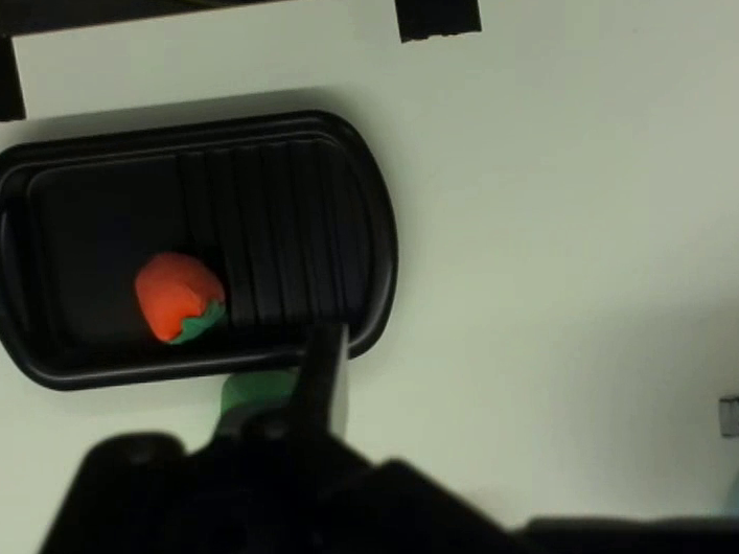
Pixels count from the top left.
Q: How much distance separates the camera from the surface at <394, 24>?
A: The depth of the surface at <394, 24> is 46.1 cm.
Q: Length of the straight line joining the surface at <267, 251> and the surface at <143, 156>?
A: Going straight from the surface at <267, 251> to the surface at <143, 156> covers 9.6 cm.
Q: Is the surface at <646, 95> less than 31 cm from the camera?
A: no
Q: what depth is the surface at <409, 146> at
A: The surface at <409, 146> lies at roughly 47.5 cm from the camera.
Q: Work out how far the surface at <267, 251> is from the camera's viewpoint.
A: In this image, the depth of the surface at <267, 251> is roughly 48.5 cm.
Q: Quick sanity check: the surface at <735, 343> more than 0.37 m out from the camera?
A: yes
